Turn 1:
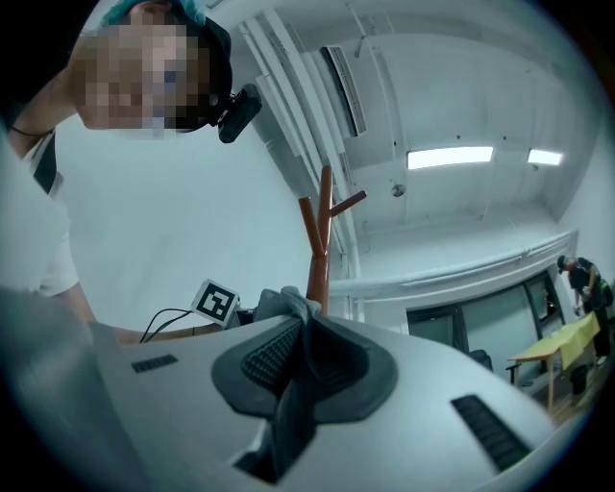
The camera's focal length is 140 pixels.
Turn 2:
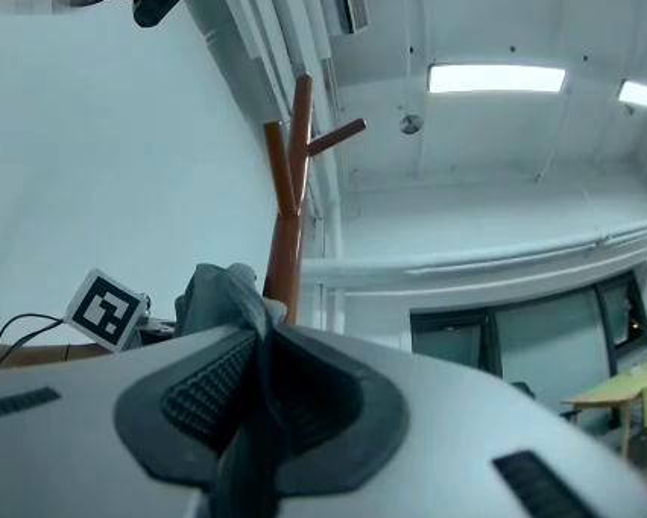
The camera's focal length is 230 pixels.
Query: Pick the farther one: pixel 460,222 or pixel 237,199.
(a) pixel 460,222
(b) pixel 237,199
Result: a
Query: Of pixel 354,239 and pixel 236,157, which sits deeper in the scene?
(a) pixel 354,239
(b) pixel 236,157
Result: a
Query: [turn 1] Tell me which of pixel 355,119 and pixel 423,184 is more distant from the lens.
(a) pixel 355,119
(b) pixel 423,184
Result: b
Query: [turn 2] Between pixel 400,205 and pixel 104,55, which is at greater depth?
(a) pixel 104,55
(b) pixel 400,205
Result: b
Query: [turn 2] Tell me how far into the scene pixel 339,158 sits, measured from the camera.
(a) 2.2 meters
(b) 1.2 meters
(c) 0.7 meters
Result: a
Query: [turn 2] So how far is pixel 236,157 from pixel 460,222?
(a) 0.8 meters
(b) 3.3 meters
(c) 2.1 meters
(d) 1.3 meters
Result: c
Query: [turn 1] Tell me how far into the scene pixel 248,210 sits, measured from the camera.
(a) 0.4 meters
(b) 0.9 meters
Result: b
